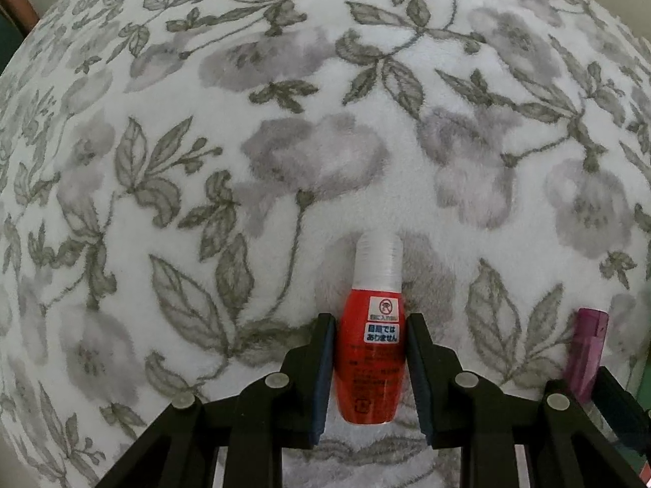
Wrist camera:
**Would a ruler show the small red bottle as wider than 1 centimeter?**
Yes.

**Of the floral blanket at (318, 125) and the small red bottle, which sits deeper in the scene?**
The floral blanket.

